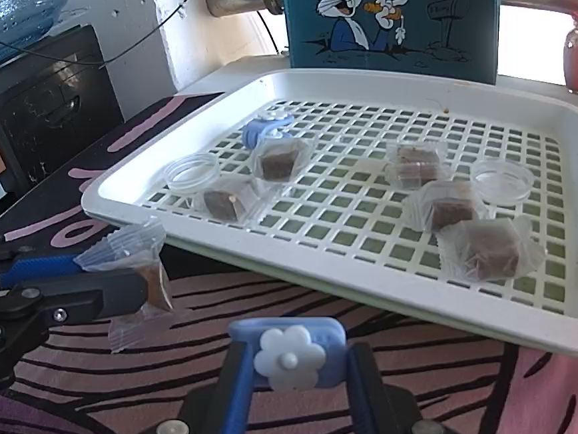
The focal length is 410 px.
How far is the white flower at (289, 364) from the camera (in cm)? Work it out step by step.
Real size: about 1.9 cm
Edge pixels: (287, 328), (292, 390)
Apparent size = sqrt((292 - 287)^2 + (390 - 328)^2) = 62 px
Depth = focal length * real size / apparent size = 410 * 1.9 / 62 = 12.6 cm
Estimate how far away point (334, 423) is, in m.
0.15
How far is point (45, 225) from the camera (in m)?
0.29
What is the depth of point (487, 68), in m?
0.39
